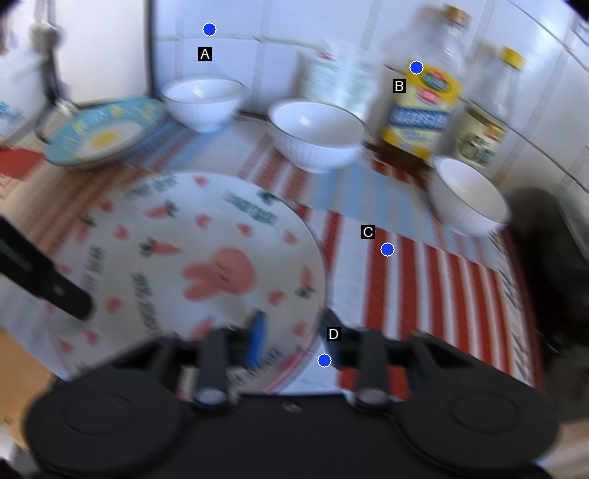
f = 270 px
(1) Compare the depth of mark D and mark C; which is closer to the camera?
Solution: The nearer one is mark D.
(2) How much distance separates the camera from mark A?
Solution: Roughly 31.2 centimeters.
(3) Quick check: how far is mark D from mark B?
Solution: About 34.9 centimeters, straight-line.
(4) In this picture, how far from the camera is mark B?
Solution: The depth is 25.9 centimeters.
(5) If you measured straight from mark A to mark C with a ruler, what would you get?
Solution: Just about 42.5 centimeters.
